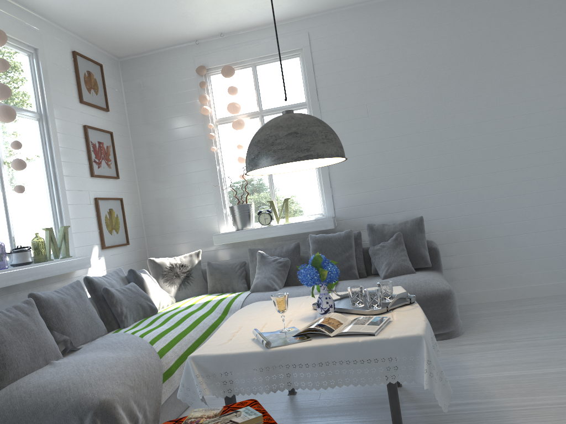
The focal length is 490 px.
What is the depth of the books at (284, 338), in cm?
244.1
